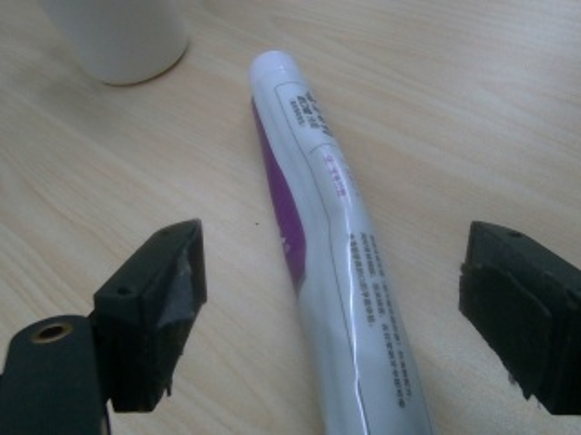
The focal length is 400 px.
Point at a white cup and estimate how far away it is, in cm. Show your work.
Pixel: (126, 35)
Edges: (69, 42), (186, 42)
Size in the image = 186 - 69 = 117 px
Real size ≈ 6.5 cm
Depth = focal length · real size / size in the image = 400 · 6.5 / 117 = 22.2 cm
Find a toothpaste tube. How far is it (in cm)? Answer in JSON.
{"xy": [373, 403], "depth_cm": 10.2}
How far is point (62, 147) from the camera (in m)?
0.221
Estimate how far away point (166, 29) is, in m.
0.234
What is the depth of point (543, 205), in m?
0.163
